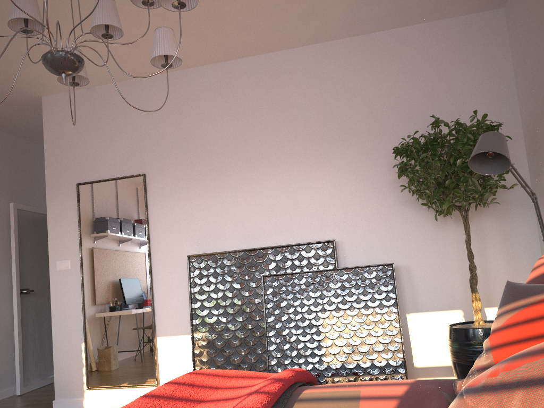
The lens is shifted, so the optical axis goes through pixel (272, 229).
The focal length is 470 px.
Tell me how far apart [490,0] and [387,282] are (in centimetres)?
227

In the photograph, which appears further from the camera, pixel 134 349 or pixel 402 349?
pixel 134 349

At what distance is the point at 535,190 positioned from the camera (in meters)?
3.46

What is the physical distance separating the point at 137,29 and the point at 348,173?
6.40ft

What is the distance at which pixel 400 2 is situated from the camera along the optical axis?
3.48 meters

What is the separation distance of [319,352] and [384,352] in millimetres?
474

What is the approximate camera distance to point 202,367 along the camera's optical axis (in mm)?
3821

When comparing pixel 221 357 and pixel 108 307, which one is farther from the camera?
pixel 108 307

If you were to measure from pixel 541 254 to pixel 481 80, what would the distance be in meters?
1.41

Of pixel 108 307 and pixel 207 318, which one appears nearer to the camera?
pixel 207 318

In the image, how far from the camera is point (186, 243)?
4.08m

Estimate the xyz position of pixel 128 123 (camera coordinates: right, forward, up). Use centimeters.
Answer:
(-131, 429, 97)

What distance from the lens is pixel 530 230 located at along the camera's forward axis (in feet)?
11.5

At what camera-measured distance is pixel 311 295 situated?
3.63 meters

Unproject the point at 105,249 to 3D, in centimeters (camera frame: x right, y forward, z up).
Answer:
(-150, 422, -18)

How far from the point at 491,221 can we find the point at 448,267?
1.54 ft

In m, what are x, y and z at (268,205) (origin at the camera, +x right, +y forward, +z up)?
(-0.03, 3.95, 0.20)

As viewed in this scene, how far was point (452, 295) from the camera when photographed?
359 cm

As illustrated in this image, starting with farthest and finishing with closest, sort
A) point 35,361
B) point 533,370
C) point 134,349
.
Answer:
point 35,361, point 134,349, point 533,370

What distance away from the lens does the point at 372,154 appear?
380 centimetres

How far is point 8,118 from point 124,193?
184cm

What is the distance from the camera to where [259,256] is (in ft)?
12.6

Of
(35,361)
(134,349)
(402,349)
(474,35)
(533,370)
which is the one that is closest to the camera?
(533,370)
